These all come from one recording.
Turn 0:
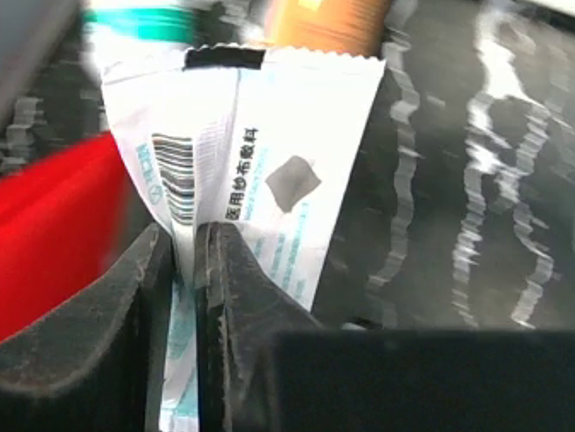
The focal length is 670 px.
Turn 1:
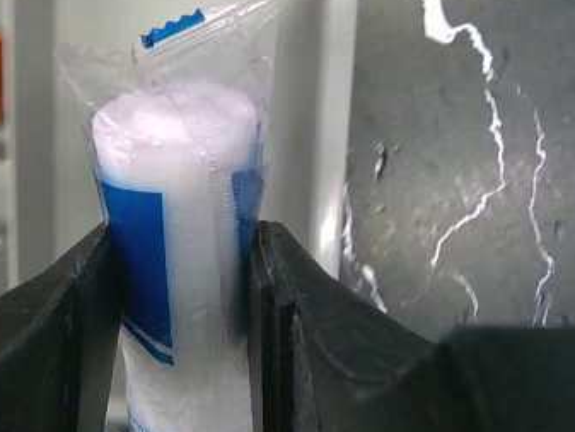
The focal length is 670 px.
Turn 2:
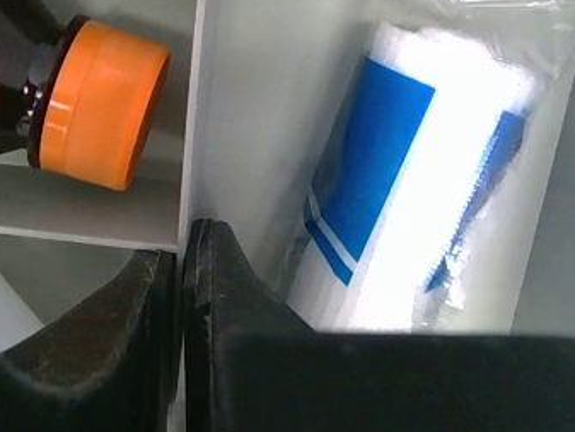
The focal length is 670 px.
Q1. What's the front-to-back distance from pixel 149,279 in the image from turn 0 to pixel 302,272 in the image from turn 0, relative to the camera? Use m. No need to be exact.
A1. Approx. 0.04m

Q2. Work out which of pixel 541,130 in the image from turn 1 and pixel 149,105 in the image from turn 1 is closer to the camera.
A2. Pixel 149,105 in the image from turn 1

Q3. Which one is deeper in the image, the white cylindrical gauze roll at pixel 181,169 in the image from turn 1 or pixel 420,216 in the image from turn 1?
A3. Pixel 420,216 in the image from turn 1

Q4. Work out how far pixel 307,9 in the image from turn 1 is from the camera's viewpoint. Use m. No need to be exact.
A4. Approx. 0.19m

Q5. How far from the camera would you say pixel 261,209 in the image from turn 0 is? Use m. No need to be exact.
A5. Approx. 0.14m

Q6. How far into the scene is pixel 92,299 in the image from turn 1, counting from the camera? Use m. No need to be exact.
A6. Approx. 0.11m

